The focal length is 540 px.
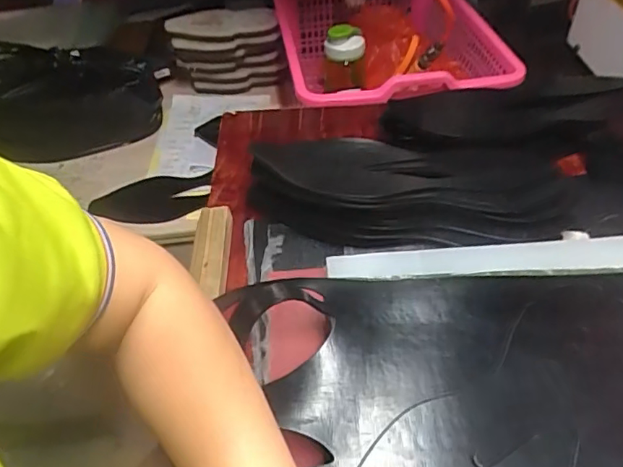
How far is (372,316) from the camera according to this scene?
1.428 feet

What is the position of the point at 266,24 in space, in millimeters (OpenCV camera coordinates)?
(-88, -409, 1047)

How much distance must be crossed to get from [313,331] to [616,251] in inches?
11.10

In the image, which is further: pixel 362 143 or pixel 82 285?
pixel 362 143

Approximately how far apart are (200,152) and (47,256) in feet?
2.619

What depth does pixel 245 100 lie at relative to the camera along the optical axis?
3.705ft

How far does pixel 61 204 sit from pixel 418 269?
0.974 feet

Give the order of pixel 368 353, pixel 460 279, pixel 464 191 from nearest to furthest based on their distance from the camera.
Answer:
pixel 368 353 → pixel 460 279 → pixel 464 191

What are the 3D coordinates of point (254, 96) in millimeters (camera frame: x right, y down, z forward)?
(-121, -288, 1127)

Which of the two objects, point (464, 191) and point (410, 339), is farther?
point (464, 191)

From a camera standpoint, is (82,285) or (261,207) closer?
(82,285)

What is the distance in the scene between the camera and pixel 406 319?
434 millimetres

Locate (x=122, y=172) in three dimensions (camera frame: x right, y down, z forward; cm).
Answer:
(-35.5, -11.5, 100.5)

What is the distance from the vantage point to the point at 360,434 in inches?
14.45

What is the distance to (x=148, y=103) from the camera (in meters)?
1.043

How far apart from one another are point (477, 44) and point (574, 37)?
0.169 meters

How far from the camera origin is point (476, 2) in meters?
2.091

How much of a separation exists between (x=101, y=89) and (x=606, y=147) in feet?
2.860

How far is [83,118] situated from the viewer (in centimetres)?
110.8

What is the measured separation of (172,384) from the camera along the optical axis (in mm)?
294

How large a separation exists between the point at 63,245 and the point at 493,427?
0.297 m

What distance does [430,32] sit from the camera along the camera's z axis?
2.869 ft

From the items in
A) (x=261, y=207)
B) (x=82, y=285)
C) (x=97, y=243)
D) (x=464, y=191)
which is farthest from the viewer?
(x=261, y=207)
